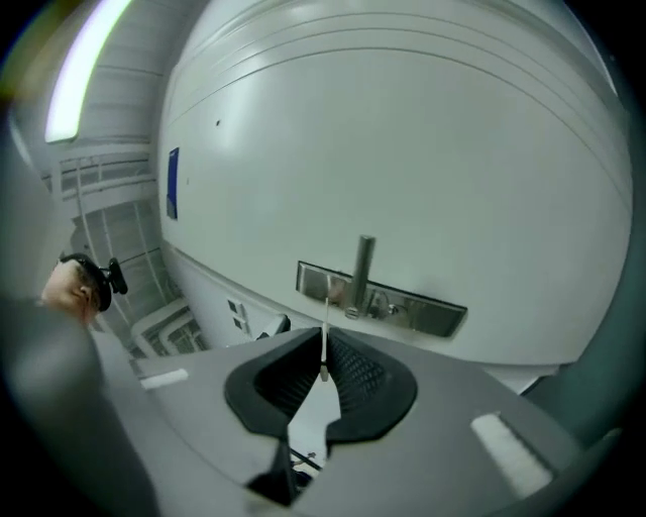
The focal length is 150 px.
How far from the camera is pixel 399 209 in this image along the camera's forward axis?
0.212 m

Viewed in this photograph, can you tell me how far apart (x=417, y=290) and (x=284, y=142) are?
0.359 meters

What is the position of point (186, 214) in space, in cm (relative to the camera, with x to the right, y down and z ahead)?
(-48.8, -13.5, 41.6)

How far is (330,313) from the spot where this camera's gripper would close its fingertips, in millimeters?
214

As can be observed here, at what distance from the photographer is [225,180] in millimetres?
316

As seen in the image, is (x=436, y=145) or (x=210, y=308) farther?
(x=210, y=308)

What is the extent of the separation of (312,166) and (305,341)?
0.258 m

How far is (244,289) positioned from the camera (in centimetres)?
48.6

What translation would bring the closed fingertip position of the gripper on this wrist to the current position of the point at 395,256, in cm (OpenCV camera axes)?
(12.0, -4.7, 12.7)

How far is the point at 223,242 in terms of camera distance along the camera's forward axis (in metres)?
0.373

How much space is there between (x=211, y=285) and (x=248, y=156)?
0.604 metres

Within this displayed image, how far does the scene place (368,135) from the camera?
0.197 m

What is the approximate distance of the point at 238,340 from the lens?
2.364ft

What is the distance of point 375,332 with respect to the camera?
0.938ft

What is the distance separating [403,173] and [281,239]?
9.78 inches

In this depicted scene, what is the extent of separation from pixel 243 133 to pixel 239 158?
0.057 meters

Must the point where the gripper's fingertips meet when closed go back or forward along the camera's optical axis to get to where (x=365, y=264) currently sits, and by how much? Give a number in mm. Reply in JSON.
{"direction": "forward", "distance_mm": 88}

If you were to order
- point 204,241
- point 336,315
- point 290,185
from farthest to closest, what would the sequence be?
point 204,241
point 336,315
point 290,185

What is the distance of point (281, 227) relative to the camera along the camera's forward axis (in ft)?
0.967

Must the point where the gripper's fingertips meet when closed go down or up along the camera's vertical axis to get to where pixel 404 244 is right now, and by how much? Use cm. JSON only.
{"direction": "up", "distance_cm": 6.6}

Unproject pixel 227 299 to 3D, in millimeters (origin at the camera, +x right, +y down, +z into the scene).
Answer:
(-419, 199, 574)

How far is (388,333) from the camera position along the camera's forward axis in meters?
0.276

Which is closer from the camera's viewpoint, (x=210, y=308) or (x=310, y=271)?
(x=310, y=271)

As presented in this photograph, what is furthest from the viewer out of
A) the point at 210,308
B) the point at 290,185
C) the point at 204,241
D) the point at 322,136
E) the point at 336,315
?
the point at 210,308

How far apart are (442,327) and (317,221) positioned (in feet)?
1.002

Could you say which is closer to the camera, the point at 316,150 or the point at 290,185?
the point at 316,150

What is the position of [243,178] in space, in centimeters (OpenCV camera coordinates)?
(-18.2, -16.7, 29.6)
